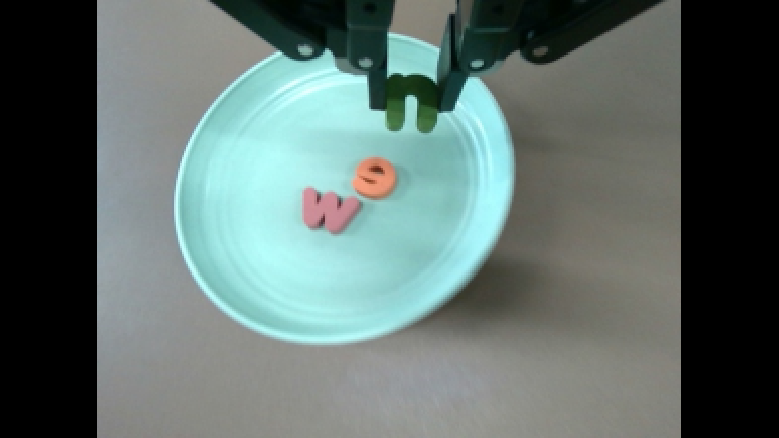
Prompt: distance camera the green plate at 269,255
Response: approx. 21.2 cm

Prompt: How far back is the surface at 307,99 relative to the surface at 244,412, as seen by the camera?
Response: approx. 5.7 cm

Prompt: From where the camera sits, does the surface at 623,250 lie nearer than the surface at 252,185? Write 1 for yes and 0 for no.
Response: 1

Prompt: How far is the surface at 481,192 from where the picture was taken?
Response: approx. 20.1 cm

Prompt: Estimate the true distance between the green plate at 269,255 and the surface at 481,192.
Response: approx. 13.0 cm

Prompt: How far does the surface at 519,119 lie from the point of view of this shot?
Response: approx. 22.7 cm

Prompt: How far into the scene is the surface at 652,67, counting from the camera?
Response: approx. 22.9 cm

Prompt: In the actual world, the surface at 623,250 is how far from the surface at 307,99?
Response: approx. 21.7 cm

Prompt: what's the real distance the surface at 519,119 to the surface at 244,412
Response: approx. 23.7 cm

